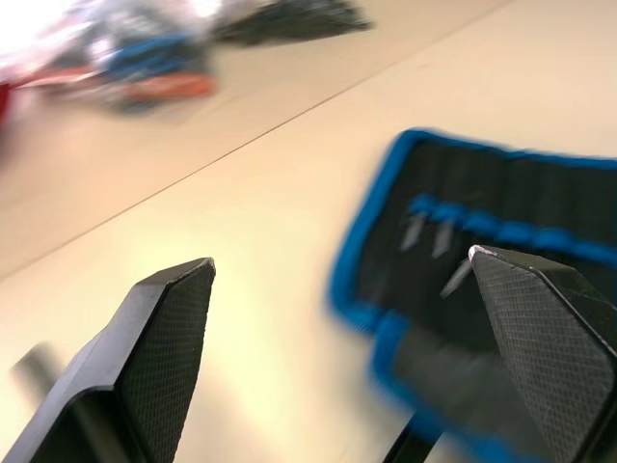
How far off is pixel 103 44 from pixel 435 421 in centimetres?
28.9

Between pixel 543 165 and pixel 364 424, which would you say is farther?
pixel 543 165

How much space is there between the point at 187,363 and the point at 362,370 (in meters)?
0.082

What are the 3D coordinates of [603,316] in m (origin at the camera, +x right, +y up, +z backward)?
(0.050, -0.015, -0.063)

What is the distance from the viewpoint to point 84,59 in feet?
0.823

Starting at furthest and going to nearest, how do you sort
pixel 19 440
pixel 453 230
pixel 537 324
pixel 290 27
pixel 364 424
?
1. pixel 290 27
2. pixel 453 230
3. pixel 364 424
4. pixel 537 324
5. pixel 19 440

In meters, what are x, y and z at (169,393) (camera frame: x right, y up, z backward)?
(-0.026, -0.031, -0.072)

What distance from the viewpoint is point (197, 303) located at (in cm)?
9.1

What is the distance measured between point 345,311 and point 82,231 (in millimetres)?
146

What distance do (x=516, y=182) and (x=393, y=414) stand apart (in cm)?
14.5

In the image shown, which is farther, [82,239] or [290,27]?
[290,27]

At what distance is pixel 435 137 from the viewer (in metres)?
0.235

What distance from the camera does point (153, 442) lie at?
0.066 meters

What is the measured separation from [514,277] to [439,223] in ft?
0.361

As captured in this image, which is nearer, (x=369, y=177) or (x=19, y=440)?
(x=19, y=440)

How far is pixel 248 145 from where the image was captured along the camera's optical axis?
0.823ft

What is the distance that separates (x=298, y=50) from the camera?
1.129ft

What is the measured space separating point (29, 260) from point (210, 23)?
0.226 m

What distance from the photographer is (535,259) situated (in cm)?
8.3

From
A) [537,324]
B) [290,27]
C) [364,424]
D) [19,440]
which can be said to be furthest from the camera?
[290,27]

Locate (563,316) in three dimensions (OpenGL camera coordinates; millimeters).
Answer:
(45, -15, -66)

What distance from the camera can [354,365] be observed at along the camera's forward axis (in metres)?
0.146

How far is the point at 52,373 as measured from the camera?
144 millimetres
